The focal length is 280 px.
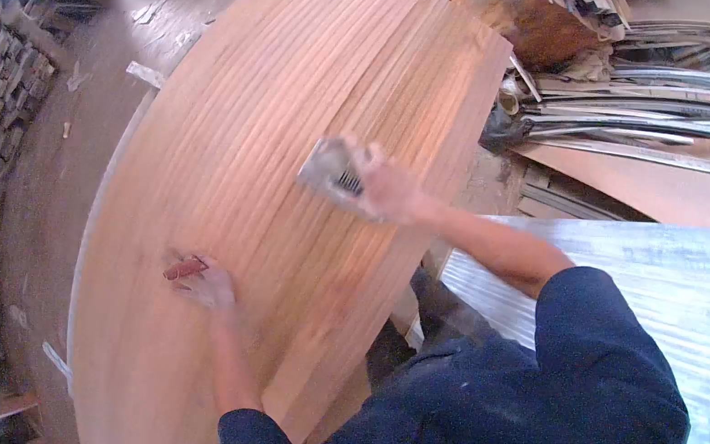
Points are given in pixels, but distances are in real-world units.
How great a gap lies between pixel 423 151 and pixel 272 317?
48.2cm

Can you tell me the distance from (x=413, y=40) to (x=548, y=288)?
0.627 m

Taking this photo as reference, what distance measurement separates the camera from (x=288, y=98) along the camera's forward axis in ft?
1.792

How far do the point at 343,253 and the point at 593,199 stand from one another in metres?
1.399

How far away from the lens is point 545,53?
1.043 metres

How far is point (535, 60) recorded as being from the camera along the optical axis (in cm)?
110.4

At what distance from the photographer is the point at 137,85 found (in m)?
1.092

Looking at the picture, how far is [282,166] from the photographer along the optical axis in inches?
21.49

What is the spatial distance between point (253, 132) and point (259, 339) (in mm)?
440

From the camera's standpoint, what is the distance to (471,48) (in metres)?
0.615

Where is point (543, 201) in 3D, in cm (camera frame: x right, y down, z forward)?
(104.6, -10.4, 128.9)

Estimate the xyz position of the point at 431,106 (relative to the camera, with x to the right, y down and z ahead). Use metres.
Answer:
(0.178, -0.266, 0.589)

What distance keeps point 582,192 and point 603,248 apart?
0.774 m

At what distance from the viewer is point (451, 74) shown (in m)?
0.600

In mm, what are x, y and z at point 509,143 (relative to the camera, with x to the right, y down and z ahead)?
(834, -417, 1304)

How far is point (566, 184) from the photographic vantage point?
1.209 meters

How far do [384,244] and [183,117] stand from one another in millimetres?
524

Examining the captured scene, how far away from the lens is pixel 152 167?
1.613ft
